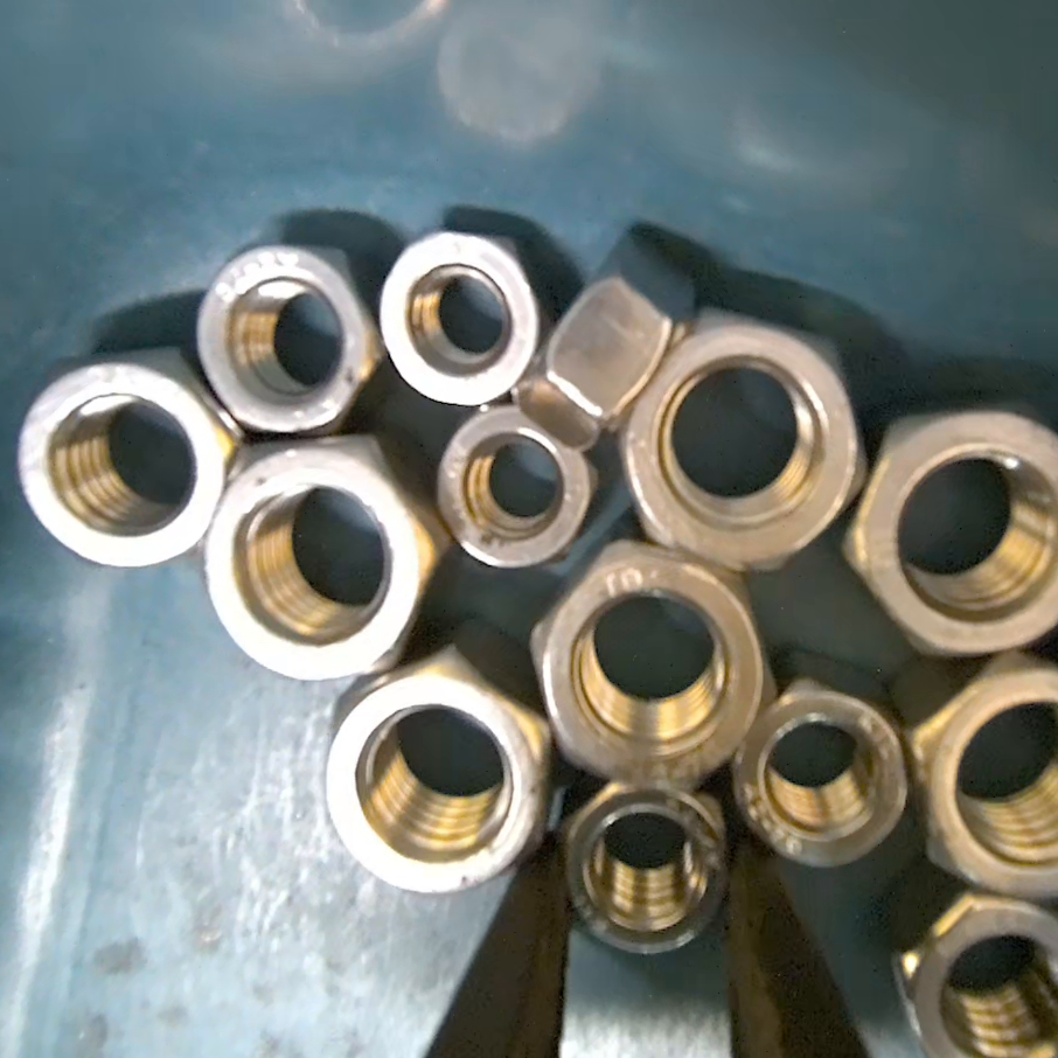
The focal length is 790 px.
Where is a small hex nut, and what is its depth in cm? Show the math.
Pixel: (434, 841)
Opposite edges: (335, 828), (546, 719)
Span in pixels = √((546 - 335)² + (828 - 719)²) = 237 px
True span ≈ 2.7 cm
Depth = focal length · true span / span in pixels = 790 · 2.7 / 237 = 9.0 cm
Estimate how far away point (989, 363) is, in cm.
9.3
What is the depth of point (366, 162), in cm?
9.1
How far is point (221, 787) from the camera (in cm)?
10.0
